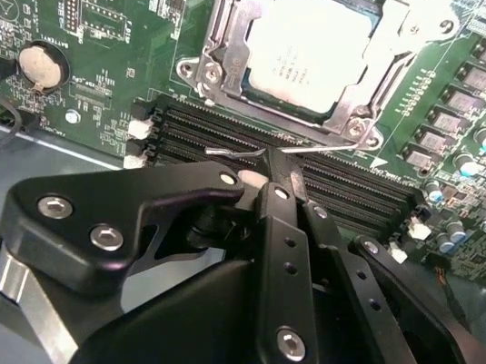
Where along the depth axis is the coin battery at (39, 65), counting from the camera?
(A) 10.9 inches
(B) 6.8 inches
(B) 6.8 inches
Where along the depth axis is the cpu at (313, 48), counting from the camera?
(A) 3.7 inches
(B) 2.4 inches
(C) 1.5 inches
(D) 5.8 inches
(D) 5.8 inches
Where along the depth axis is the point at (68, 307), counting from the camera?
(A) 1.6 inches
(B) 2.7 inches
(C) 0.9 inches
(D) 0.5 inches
(B) 2.7 inches
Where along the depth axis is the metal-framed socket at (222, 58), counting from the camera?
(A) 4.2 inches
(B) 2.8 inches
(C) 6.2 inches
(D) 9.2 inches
(C) 6.2 inches
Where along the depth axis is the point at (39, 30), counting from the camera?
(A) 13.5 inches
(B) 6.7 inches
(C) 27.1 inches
(B) 6.7 inches
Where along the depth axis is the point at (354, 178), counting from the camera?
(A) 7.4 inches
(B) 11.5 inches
(A) 7.4 inches
